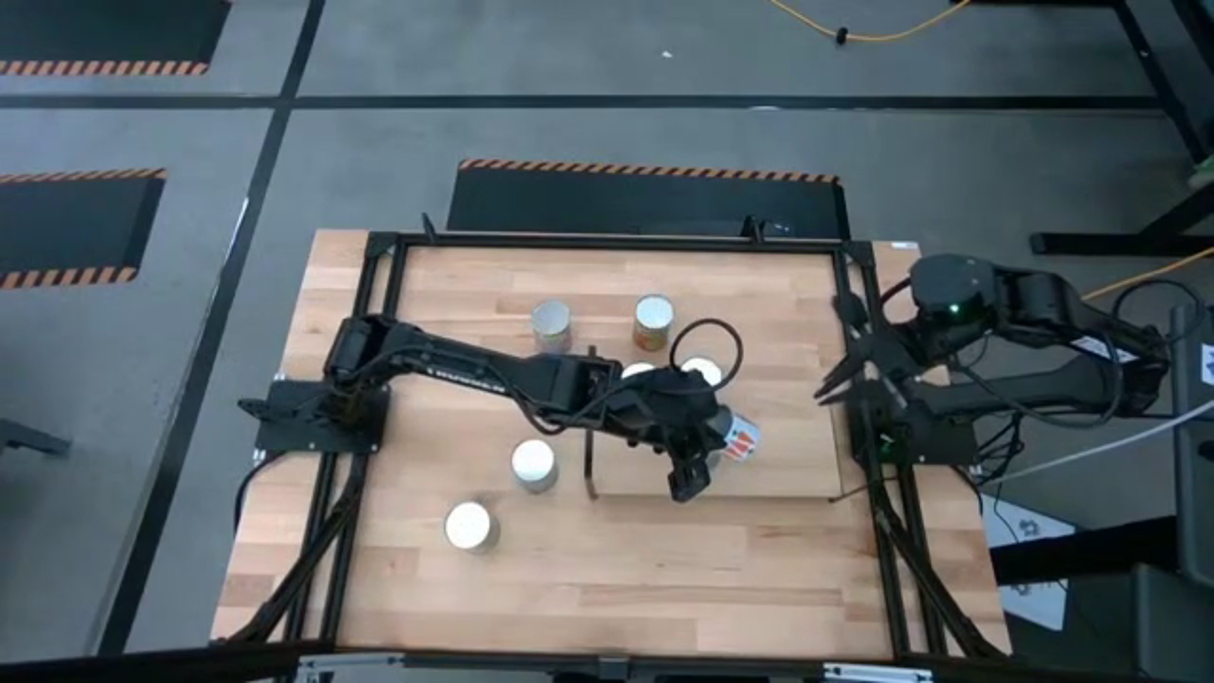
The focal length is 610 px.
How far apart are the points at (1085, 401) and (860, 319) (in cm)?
33.1
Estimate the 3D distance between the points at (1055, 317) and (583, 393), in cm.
49.2
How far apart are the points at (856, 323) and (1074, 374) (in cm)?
32.2
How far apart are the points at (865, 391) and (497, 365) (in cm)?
42.4
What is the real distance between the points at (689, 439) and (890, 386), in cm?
24.2
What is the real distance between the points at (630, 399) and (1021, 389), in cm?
57.3
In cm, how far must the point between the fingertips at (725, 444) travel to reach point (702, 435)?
7.5
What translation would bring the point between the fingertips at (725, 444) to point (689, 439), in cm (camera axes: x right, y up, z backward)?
-5.8, 1.9, 7.1
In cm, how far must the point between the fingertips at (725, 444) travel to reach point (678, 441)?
10.0
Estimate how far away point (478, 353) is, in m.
0.672
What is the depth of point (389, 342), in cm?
65.8
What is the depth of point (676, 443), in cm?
74.0
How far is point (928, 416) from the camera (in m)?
0.660
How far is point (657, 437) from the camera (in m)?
0.726
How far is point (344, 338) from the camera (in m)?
0.700
